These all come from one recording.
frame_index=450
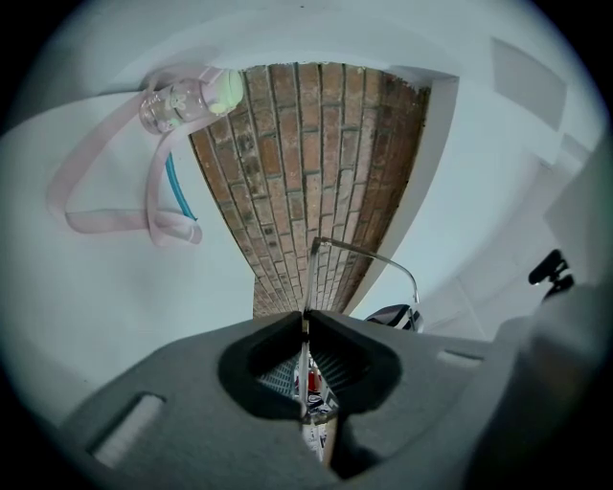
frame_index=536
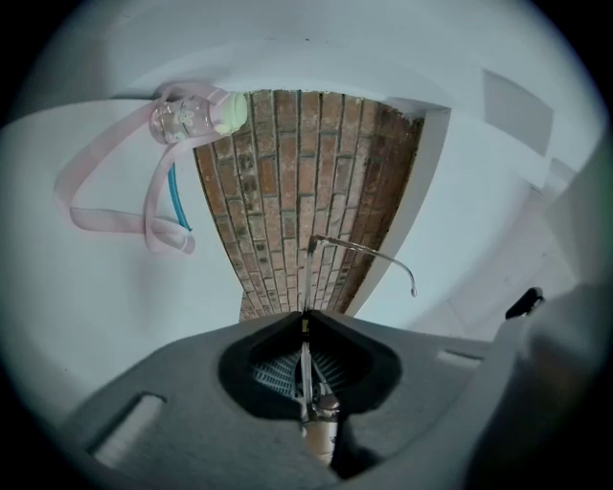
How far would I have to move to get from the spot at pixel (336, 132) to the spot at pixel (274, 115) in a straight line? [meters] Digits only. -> 0.18
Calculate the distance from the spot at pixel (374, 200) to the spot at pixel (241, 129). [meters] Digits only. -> 0.50
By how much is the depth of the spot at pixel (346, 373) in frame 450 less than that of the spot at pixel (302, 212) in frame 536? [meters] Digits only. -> 0.44
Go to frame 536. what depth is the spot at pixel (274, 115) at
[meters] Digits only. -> 0.30
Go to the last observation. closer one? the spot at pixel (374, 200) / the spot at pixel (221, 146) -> spot at pixel (221, 146)
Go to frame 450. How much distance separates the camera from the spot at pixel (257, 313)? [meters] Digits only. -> 1.28
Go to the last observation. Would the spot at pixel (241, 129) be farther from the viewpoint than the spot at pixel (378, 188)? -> no
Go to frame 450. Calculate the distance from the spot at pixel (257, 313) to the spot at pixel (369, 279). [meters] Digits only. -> 1.07
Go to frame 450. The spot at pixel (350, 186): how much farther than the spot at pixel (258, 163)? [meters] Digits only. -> 0.11
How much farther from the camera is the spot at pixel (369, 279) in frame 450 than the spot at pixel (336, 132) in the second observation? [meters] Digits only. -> 0.54
